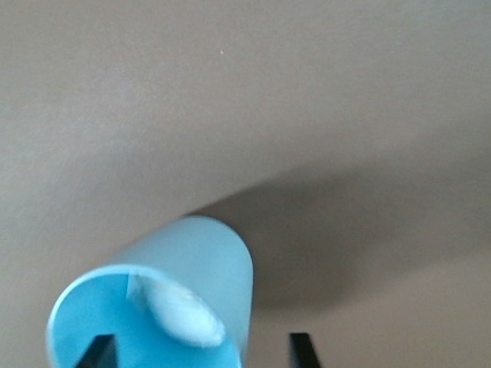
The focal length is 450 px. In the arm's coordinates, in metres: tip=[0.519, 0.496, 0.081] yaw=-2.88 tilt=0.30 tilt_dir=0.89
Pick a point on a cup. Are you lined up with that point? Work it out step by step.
Cup: at (154, 365)
Going straight down, the gripper lands at: (243, 263)
Offset right in the picture ≈ -0.029 m
Offset up in the picture ≈ -0.026 m
Picture right, in the arm's axes = (cos(yaw), sin(yaw)) = (cos(-2.88), sin(-2.88)) = (-0.966, -0.259)
Picture up, in the arm's axes = (-sin(yaw), cos(yaw)) = (0.259, -0.966)
Move = offset right * picture right + offset up * picture up = -0.029 * (-0.966, -0.259) + (-0.026) * (0.259, -0.966) = (0.021, 0.033) m
Target = tip + move = (0.519, 0.496) + (0.021, 0.033) = (0.540, 0.529) m
Length of the move = sqrt(0.021^2 + 0.033^2) = 0.039 m
Lined up (within 0.02 m)? 0.039 >= 0.02, so no
